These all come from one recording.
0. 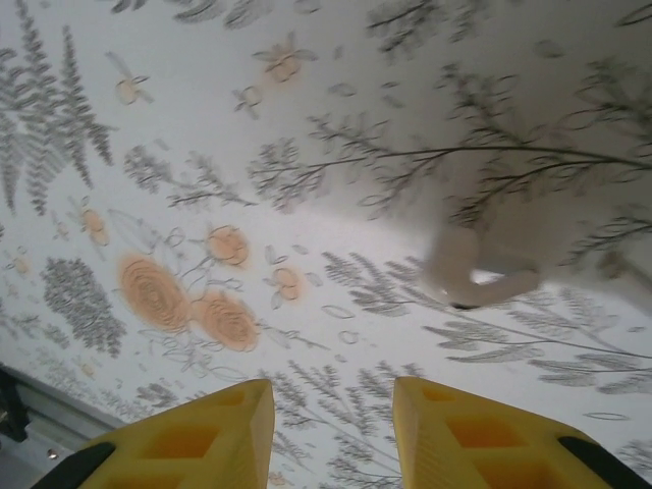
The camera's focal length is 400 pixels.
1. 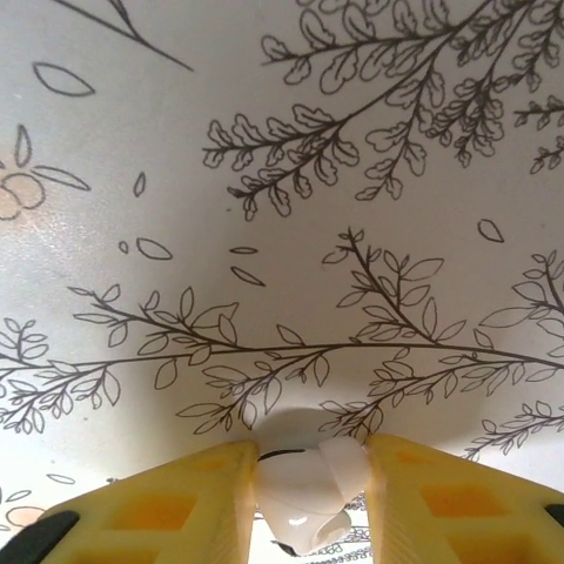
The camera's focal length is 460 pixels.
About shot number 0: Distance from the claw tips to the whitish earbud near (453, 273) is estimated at 0.05 m.
